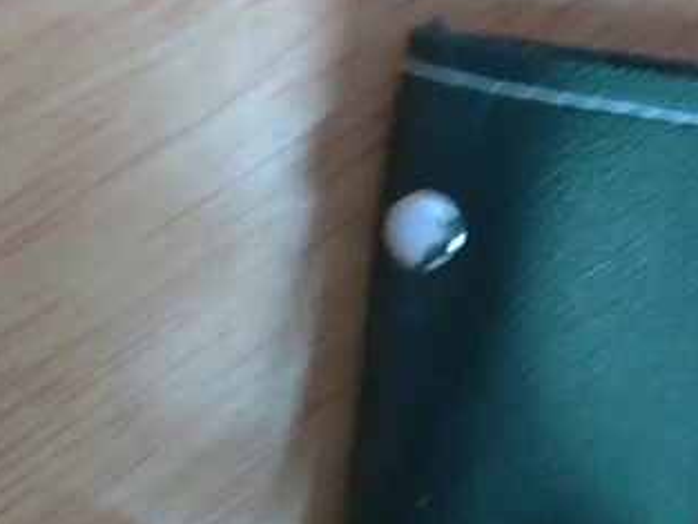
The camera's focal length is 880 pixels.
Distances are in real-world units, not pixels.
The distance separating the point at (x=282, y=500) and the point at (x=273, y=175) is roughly 3.4 cm.
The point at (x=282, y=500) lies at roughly 9.0 cm from the camera.
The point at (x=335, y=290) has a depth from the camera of 8.4 cm.
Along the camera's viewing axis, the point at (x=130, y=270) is 7.4 cm out.
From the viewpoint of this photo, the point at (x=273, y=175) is 7.8 cm away.
